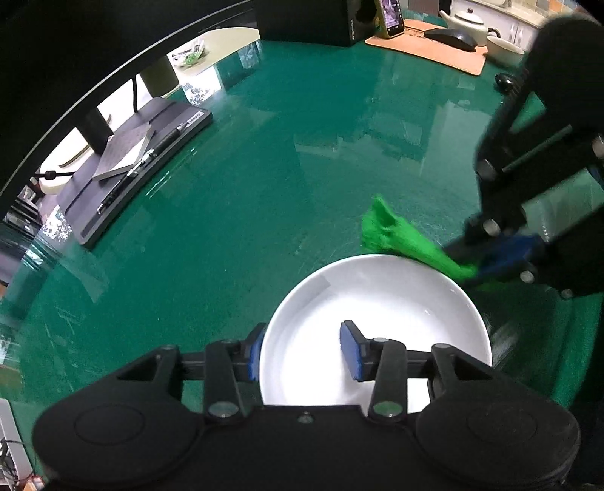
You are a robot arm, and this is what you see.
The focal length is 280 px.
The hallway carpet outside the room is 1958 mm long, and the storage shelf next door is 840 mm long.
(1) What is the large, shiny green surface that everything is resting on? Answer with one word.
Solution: Table
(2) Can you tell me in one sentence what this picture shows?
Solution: Black gripper parts surround a white dish and a bright green cloth on a glossy green table, with a few desk items in the background.
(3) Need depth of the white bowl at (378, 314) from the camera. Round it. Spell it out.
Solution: Fourteen centimetres.
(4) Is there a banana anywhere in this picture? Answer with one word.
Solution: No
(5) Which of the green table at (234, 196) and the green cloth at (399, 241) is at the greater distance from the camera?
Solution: The green table.
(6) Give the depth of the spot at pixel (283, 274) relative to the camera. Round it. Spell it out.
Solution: Twenty centimetres.
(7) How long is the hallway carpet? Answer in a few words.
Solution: 1958 mm
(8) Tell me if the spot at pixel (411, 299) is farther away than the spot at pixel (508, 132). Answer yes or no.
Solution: Yes.
